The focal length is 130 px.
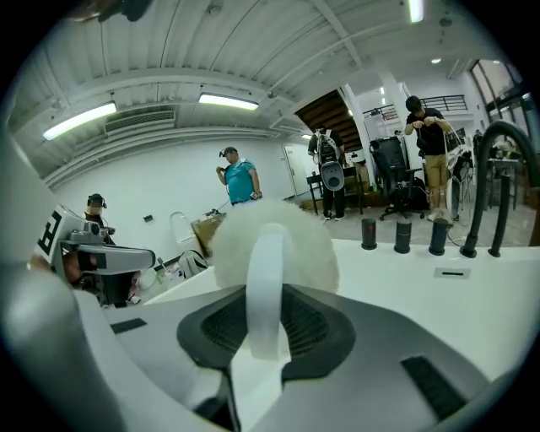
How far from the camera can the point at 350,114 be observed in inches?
94.31

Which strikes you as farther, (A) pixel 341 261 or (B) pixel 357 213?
(B) pixel 357 213

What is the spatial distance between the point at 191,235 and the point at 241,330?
7.972ft

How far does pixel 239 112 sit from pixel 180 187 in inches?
84.26

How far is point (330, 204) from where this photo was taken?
2127 millimetres

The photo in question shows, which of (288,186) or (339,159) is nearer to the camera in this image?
(339,159)

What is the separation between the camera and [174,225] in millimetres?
2067

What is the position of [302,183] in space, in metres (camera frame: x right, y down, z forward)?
(1.261, -1.498, 4.947)

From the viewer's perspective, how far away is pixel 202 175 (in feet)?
8.479

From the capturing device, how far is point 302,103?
229.4 cm

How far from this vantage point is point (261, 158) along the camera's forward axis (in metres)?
3.652

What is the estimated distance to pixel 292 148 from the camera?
457.3cm

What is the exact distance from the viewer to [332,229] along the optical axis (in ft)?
6.022

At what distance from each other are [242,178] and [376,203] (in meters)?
2.482

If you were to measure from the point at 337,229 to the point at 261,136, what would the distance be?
3406mm

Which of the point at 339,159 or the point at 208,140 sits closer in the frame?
the point at 339,159

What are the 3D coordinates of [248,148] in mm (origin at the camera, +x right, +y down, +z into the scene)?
(-639, -2073, 3336)

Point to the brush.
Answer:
(274, 240)
